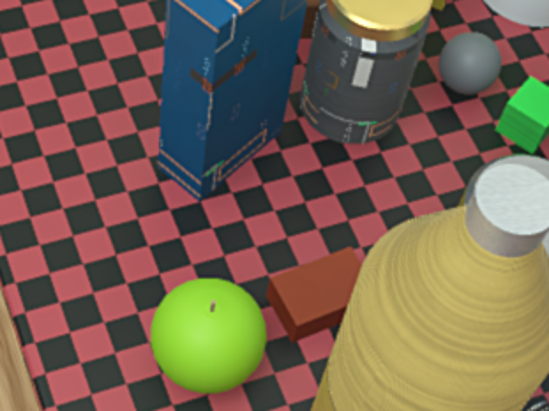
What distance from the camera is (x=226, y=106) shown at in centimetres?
72.1

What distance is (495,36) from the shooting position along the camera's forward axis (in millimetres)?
894

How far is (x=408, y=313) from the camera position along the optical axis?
468 mm

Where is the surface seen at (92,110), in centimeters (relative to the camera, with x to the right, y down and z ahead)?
(-12.4, -6.5, 81.7)

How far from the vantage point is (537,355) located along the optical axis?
1.554ft

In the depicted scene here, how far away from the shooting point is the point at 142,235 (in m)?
0.768

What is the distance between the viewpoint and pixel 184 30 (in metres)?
0.669

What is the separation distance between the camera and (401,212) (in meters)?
0.800

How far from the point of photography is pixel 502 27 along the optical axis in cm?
89.9
